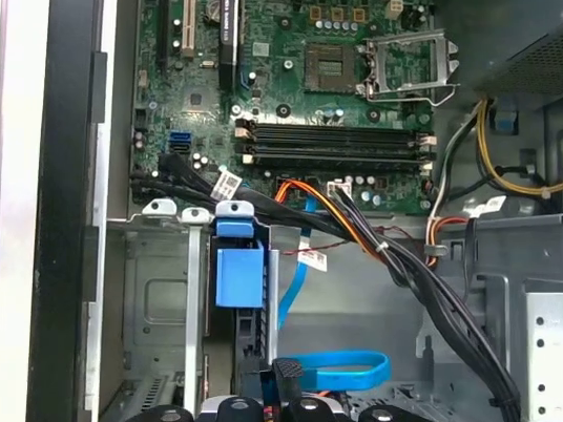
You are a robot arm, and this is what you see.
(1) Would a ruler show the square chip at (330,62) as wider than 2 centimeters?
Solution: yes
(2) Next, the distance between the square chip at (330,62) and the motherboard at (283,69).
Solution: about 4.0 centimeters
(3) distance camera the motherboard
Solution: about 34.3 centimeters
